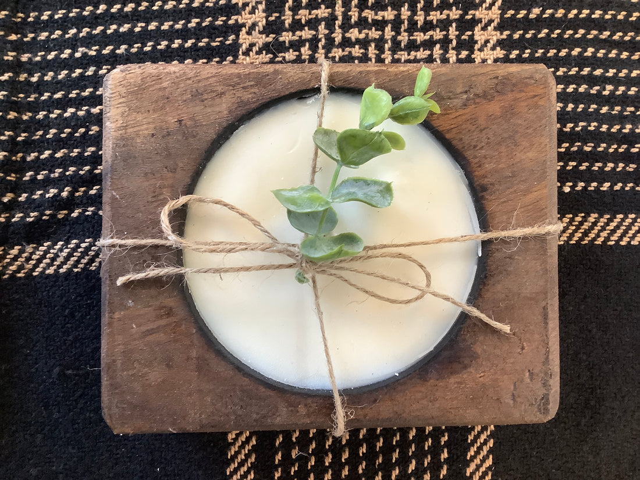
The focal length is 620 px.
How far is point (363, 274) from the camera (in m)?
0.20
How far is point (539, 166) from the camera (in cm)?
20.1
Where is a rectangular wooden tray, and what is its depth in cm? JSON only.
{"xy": [233, 400], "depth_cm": 20.0}
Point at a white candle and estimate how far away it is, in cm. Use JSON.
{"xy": [350, 315], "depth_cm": 20.2}
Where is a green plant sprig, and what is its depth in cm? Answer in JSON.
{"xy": [351, 157], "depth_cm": 18.2}
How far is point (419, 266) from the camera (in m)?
0.20
